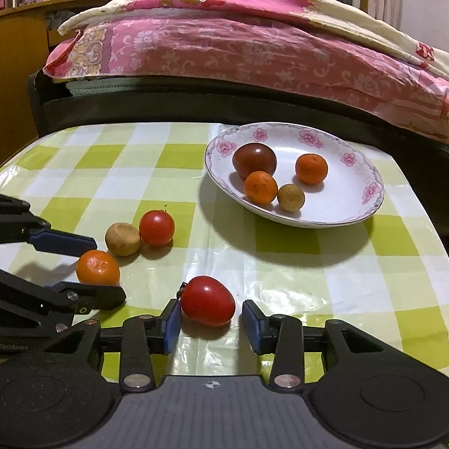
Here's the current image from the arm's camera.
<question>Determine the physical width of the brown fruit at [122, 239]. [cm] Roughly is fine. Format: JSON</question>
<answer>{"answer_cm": 3}</answer>
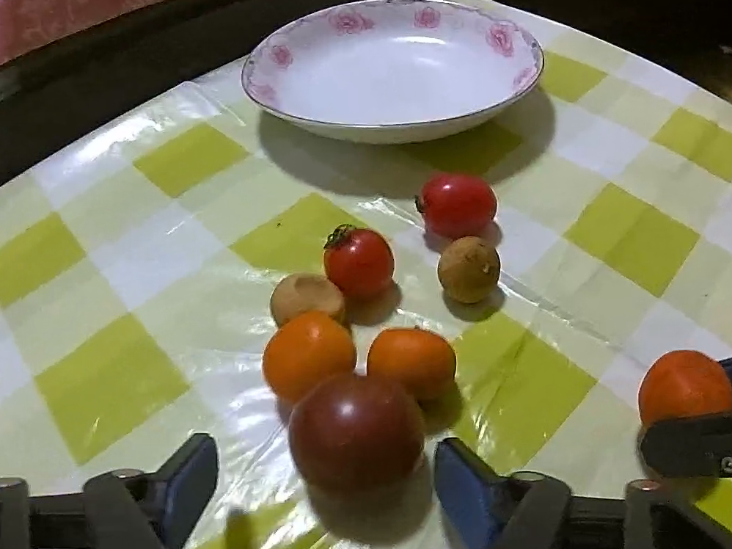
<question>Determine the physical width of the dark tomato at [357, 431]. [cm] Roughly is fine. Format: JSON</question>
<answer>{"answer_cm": 4}</answer>
